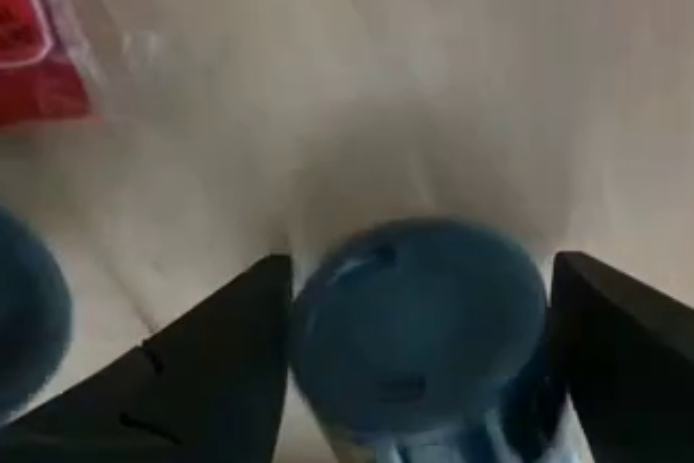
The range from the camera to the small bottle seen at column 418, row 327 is 0.091 m.
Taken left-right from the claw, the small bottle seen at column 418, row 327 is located 0.004 m left.
